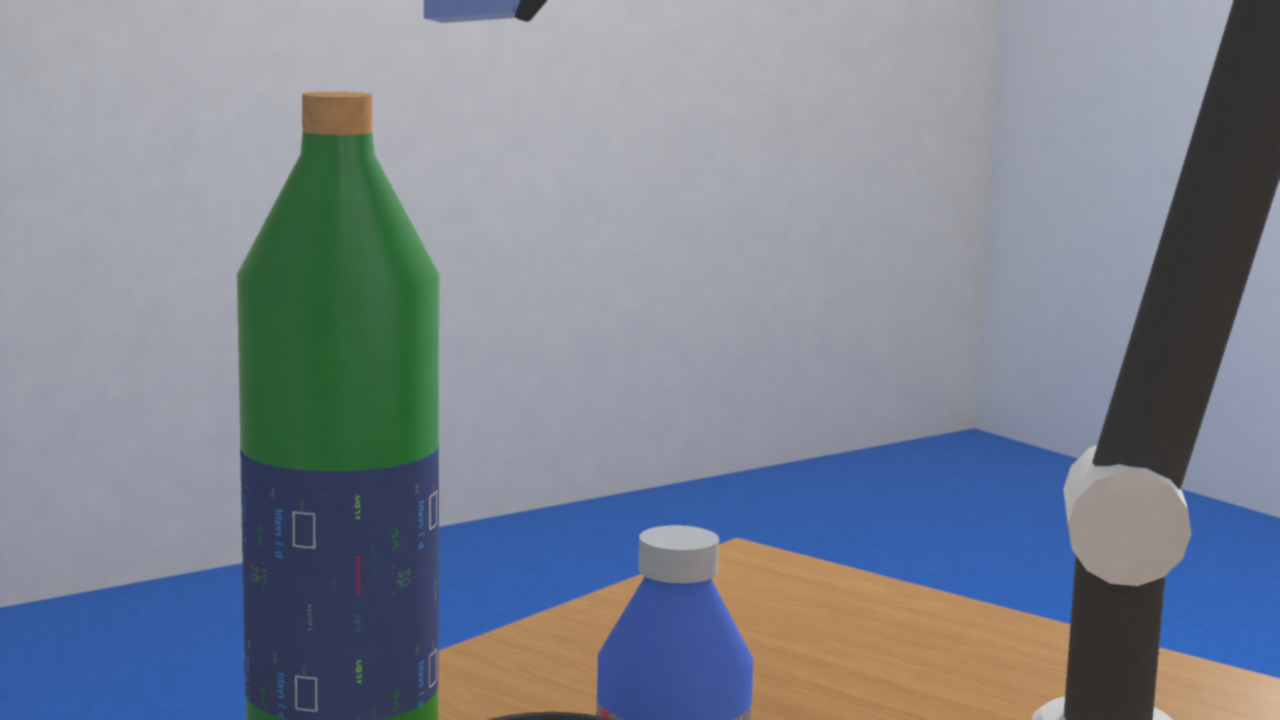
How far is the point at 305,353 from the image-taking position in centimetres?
80.3

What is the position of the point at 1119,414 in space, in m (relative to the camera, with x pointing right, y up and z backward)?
(0.210, -0.024, -0.837)

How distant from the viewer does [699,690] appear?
0.706 metres

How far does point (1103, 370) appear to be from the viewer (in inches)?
190.35

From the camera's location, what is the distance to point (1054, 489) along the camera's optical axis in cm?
464.5

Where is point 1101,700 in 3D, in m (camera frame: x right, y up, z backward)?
(0.207, -0.153, -0.856)

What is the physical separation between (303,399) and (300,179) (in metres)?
0.094

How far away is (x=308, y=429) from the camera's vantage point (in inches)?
31.90

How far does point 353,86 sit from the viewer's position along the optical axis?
3902mm

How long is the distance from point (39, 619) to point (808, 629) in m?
2.824

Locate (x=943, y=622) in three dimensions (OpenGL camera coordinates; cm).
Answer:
(17.5, -15.1, -110.0)

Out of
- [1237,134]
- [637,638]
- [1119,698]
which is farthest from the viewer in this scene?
[1119,698]

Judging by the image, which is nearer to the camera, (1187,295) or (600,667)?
(600,667)

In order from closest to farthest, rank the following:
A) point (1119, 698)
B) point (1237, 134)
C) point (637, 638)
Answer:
point (637, 638) → point (1237, 134) → point (1119, 698)

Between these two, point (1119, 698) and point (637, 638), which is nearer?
point (637, 638)

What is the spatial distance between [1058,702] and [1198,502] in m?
3.847

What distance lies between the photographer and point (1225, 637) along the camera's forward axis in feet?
12.034

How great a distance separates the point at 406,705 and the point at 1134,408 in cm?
34.6

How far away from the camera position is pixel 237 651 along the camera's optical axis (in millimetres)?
3469

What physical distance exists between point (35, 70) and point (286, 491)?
2.916 m

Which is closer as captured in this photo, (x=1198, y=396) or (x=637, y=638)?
(x=637, y=638)

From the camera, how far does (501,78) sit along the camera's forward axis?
411.0 centimetres

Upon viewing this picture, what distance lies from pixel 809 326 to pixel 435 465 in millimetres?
3968
